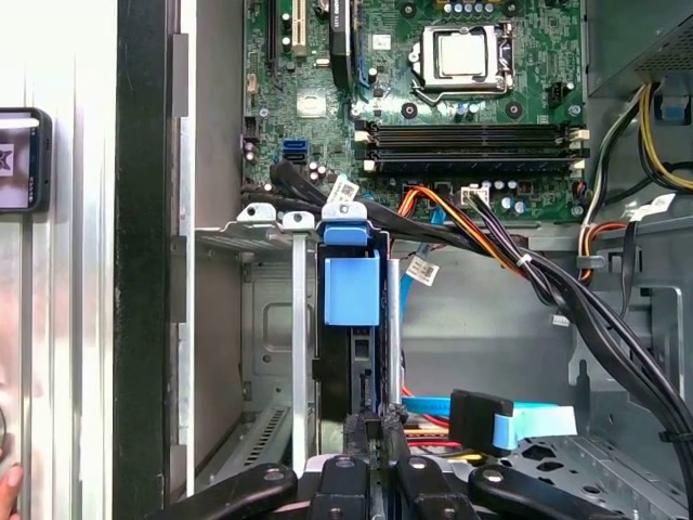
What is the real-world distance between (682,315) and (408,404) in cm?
14.4

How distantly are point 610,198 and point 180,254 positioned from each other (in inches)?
11.79

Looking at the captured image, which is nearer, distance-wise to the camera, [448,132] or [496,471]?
[496,471]

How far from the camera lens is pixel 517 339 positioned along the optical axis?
12.54 inches

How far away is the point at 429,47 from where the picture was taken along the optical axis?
30.4cm

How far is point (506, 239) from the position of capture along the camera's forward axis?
250 millimetres

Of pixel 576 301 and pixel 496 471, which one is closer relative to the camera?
pixel 496 471

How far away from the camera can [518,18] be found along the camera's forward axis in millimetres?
307

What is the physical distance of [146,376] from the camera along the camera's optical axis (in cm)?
14.9

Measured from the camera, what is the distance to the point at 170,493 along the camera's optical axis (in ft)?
0.50

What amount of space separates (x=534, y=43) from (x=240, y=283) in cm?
27.5

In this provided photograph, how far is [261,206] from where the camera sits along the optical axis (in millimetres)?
165

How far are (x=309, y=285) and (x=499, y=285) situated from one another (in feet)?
0.64

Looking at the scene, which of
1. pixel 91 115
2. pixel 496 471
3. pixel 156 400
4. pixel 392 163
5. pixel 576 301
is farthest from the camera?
pixel 91 115

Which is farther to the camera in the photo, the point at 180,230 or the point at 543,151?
the point at 543,151

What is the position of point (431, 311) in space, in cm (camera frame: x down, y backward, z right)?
(3.5, -32.0, 6.3)

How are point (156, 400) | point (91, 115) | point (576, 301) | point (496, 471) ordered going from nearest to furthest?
point (496, 471) → point (156, 400) → point (576, 301) → point (91, 115)

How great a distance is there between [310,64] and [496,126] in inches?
5.54

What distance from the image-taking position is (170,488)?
15.2 centimetres

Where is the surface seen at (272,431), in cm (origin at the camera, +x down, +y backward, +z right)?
(10.0, -25.5, -4.4)

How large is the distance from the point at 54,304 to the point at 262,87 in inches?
9.10

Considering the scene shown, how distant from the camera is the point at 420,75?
30.5 centimetres

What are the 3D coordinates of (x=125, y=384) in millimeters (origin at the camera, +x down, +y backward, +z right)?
(42, -149, -78)
